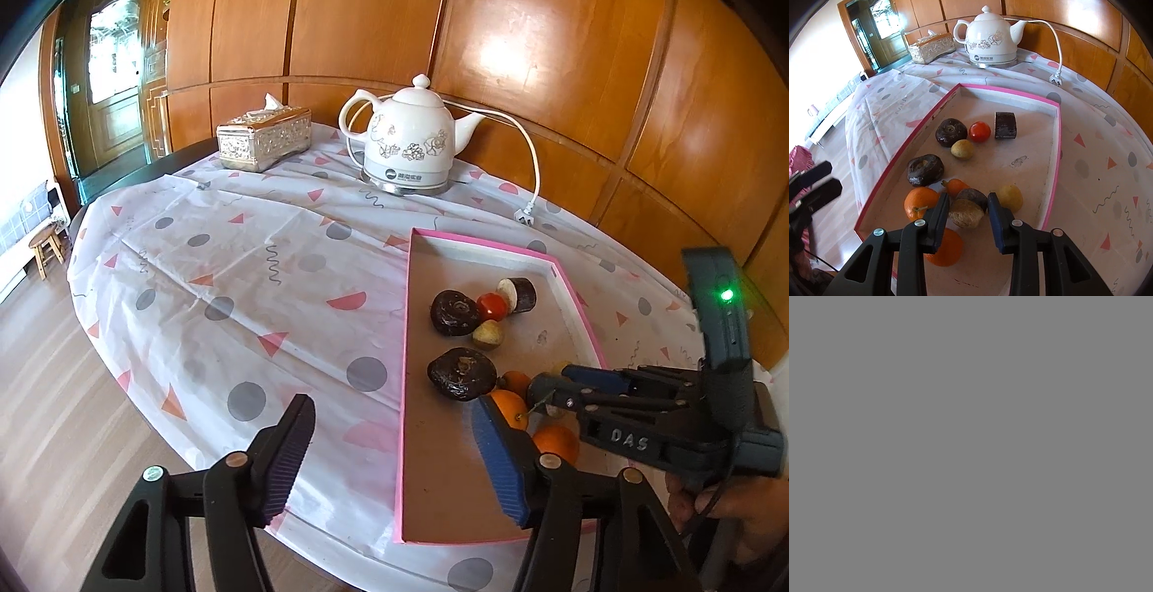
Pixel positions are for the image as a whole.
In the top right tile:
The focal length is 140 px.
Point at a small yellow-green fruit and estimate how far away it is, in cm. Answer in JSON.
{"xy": [962, 149], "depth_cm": 16.4}
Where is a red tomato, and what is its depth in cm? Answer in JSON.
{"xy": [979, 131], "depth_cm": 17.5}
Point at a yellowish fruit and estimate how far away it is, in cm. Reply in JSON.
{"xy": [1011, 197], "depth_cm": 12.7}
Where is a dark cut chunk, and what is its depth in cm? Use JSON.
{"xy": [1005, 125], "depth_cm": 16.3}
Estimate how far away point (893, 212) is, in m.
0.16
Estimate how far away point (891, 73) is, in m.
0.48
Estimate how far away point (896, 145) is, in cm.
22.0
